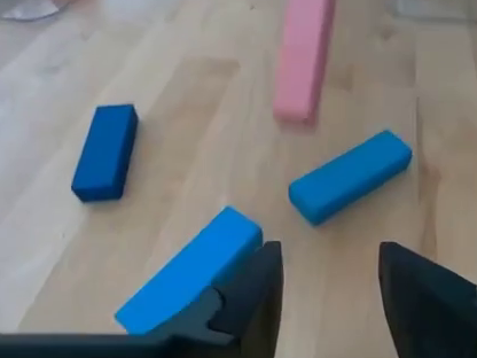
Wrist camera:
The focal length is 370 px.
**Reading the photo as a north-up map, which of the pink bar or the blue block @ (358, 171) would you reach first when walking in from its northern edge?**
the pink bar

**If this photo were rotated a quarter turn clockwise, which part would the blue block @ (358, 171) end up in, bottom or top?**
bottom

